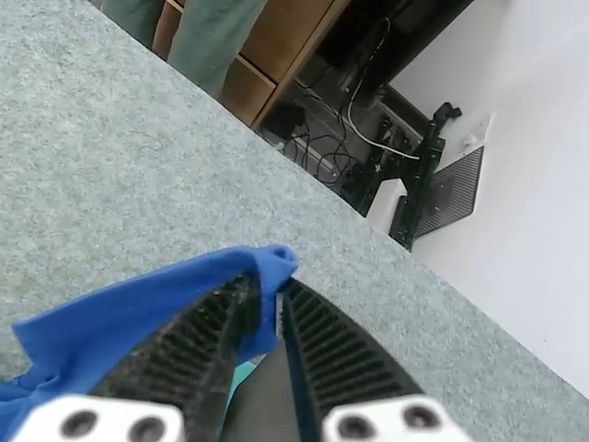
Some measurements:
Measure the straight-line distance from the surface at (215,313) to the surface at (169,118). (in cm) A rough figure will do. 29
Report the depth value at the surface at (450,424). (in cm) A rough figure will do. 7
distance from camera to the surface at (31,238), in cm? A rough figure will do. 28
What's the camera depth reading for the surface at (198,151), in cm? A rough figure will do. 36
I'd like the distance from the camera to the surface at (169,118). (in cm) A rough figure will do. 36
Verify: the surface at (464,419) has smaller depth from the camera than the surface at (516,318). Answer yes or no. Yes
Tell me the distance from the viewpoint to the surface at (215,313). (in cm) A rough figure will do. 11
